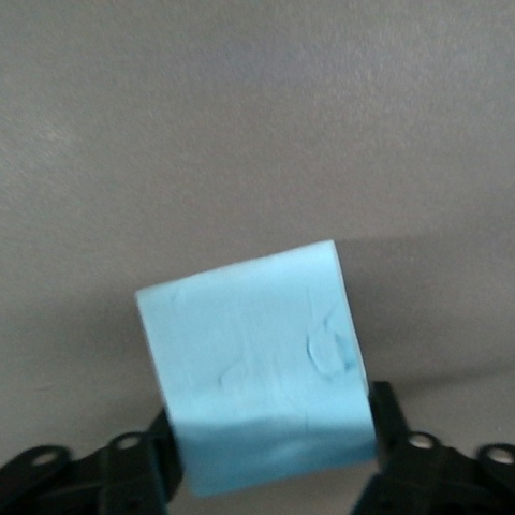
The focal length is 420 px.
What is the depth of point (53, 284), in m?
0.18
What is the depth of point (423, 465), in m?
0.10
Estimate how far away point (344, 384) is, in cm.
12.6
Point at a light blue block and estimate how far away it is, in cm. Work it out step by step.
Pixel: (254, 346)
Opposite edges: (234, 265), (286, 475)
Apparent size = sqrt((286 - 234)^2 + (475 - 265)^2) = 216 px
True size: about 6.7 cm
Depth = focal length * true size / apparent size = 420 * 6.7 / 216 = 13.0 cm
